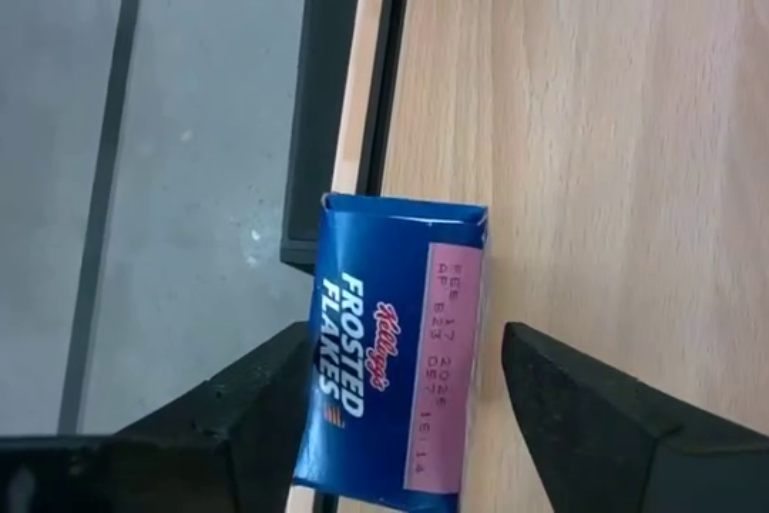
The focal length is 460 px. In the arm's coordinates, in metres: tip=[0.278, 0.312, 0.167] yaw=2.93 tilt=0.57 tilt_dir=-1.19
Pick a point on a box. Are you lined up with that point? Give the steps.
Box: at (399, 262)
Where the gripper would land: (409, 341)
Gap right in the image ≈ 0.000 m
Gap up in the image ≈ 0.017 m
Image right, in the arm's axes = (cos(yaw), sin(yaw)) = (cos(2.93), sin(2.93)) = (-0.978, 0.210)
Image up, in the arm's axes = (-sin(yaw), cos(yaw)) = (-0.210, -0.978)
Move = gap right × image right + gap up × image up = 0.000 × (-0.978, 0.210) + 0.017 × (-0.210, -0.978) = (-0.004, -0.017) m
Goal = tip + move = (0.278, 0.312) + (-0.004, -0.017) = (0.274, 0.295) m
Length of the move = √((-0.004)² + (-0.017)²) = 0.017 m
Lined up (within 0.02 m)? 0.017 < 0.02, so yes
